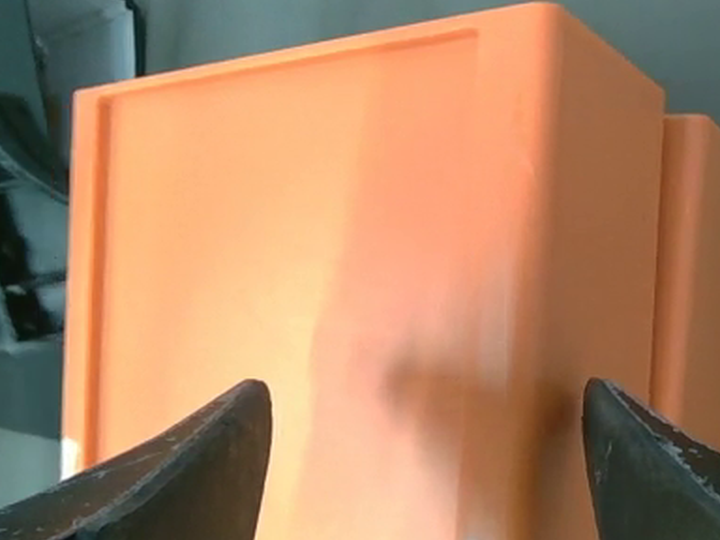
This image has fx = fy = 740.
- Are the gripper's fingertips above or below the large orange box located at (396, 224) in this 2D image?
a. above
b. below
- b.
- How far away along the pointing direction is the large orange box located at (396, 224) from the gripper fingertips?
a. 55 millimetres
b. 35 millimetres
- b.
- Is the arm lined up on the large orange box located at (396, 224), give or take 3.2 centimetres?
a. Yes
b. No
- a.
